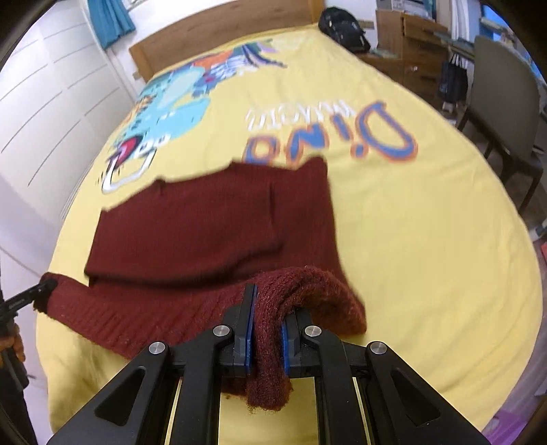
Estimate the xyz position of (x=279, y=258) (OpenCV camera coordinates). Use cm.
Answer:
(1.2, 3.0, 26.1)

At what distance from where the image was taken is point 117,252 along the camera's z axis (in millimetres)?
346

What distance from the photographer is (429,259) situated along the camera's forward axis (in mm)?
223

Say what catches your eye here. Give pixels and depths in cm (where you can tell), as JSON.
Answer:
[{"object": "black backpack", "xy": [342, 27]}, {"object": "wooden headboard", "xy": [222, 37]}, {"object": "blue cartoon dinosaur", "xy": [170, 99], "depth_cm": 83.8}, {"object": "grey chair", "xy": [503, 113]}]

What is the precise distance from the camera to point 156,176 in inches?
17.81

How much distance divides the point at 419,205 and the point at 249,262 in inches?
10.50

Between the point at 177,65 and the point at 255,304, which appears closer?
the point at 255,304

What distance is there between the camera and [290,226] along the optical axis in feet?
0.908

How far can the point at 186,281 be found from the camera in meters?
0.281

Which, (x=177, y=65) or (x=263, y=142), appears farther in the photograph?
(x=177, y=65)

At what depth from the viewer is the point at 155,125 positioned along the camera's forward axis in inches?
26.49

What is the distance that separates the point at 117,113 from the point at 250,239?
1.961m

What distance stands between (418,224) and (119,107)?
218.9 cm

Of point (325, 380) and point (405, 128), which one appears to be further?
point (405, 128)

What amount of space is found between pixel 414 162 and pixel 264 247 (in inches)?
12.13

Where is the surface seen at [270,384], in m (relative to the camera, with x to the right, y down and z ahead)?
(0.001, 0.062, 0.072)

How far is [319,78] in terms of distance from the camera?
591mm

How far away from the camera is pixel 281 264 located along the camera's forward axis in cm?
25.6
